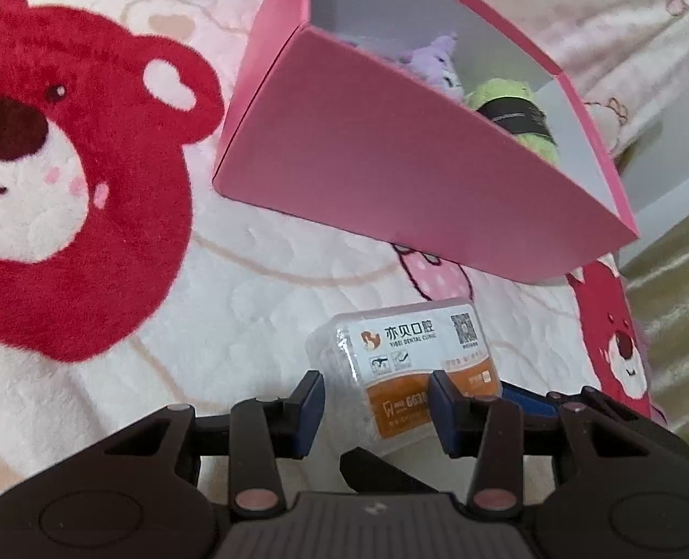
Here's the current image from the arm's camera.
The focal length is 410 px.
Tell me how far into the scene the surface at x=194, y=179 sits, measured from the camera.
0.19 meters

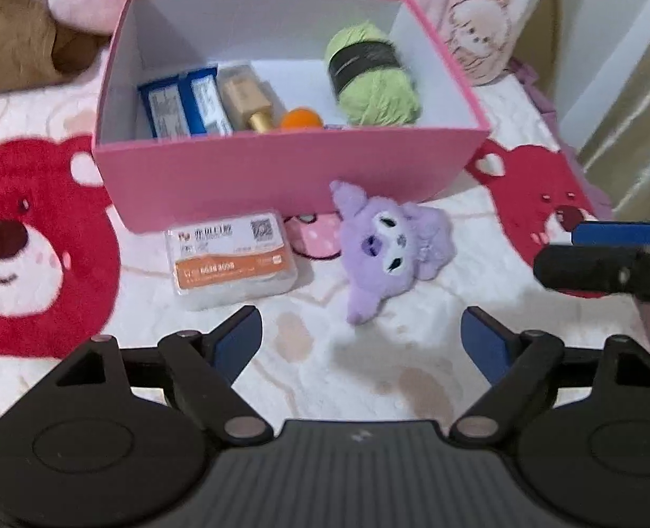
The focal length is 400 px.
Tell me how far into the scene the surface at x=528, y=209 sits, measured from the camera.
0.38 meters

